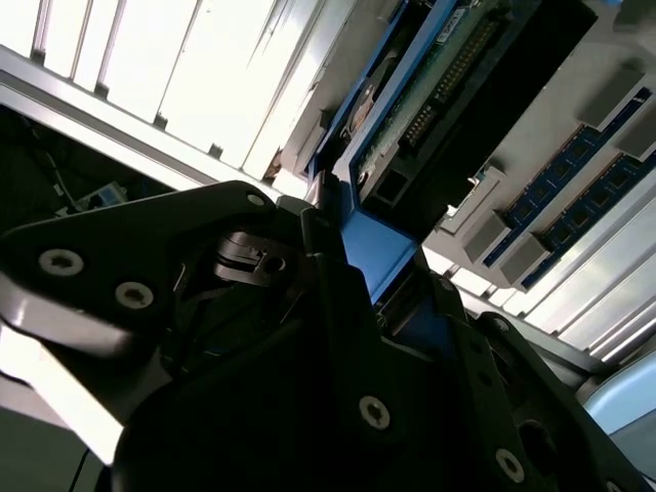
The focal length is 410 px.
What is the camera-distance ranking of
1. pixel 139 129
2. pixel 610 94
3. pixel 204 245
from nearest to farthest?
pixel 204 245, pixel 610 94, pixel 139 129

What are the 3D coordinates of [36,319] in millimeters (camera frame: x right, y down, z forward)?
(-44, 12, 61)

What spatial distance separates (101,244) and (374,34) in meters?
0.22

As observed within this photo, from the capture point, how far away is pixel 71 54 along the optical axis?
249 millimetres

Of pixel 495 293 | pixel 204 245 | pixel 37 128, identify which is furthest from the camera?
pixel 37 128

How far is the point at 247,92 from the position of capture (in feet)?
0.85

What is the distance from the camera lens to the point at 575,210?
277mm

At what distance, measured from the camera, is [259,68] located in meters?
0.25

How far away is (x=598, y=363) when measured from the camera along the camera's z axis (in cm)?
36.8

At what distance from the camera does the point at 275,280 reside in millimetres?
111

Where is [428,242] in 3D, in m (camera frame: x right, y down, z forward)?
(0.075, -0.001, 0.298)

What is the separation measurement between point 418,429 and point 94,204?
1350mm

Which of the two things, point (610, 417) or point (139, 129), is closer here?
point (139, 129)

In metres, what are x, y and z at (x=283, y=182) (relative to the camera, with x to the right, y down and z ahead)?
(-0.031, -0.043, 0.289)

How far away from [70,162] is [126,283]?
131.3cm

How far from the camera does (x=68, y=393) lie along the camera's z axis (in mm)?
63

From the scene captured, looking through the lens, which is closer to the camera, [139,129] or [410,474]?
[410,474]

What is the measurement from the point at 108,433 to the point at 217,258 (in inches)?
2.01

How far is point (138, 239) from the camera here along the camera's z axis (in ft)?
0.26

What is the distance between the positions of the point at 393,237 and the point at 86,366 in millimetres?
85

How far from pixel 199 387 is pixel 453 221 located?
0.25 meters

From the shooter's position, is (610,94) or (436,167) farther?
(610,94)

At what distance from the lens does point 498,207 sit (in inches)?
11.17
